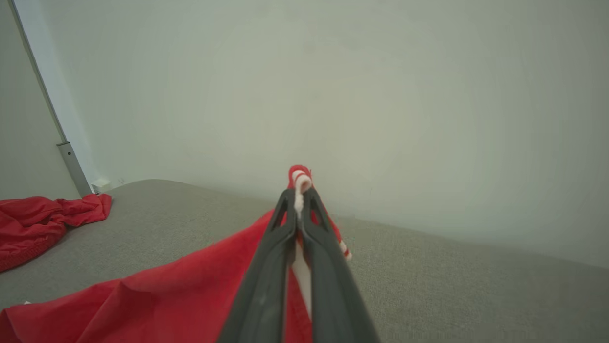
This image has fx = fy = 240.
Of the two, pixel (403, 295) and pixel (575, 243), the farther is pixel (575, 243).
The distance between the lens and pixel (475, 316) is 22 cm.
Looking through the camera, pixel (393, 283) is about 25 cm away.
Of the two, pixel (566, 270) and pixel (569, 321), the farther is pixel (566, 270).
Pixel (141, 258) appears at a camera distance of 27 cm.
The distance separating pixel (569, 321) and pixel (141, 258) is roughly 45 cm.
Pixel (403, 295) and pixel (475, 316) sit about 7 cm from each other.
